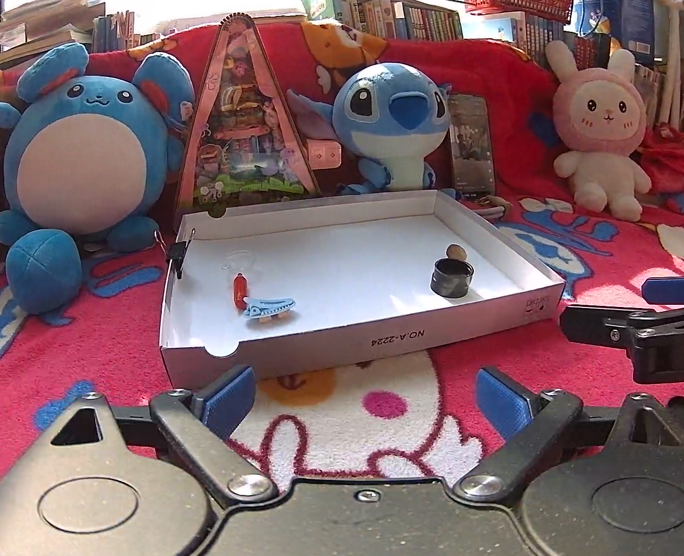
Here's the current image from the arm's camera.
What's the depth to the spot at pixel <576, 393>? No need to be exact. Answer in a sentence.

The z-distance from the camera to the spot at pixel <576, 393> is 9 inches.

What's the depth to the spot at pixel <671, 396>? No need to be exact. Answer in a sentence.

The z-distance from the camera to the spot at pixel <671, 396> is 8 inches.

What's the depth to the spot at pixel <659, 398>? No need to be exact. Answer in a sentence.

The z-distance from the camera to the spot at pixel <659, 398> is 8 inches.

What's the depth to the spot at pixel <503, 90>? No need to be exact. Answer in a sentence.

The z-distance from the camera to the spot at pixel <503, 90> is 21 inches.

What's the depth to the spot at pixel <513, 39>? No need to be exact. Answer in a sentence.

The z-distance from the camera to the spot at pixel <513, 39> is 20 inches.

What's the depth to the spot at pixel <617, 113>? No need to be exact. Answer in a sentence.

The z-distance from the camera to the spot at pixel <617, 113> is 18 inches.

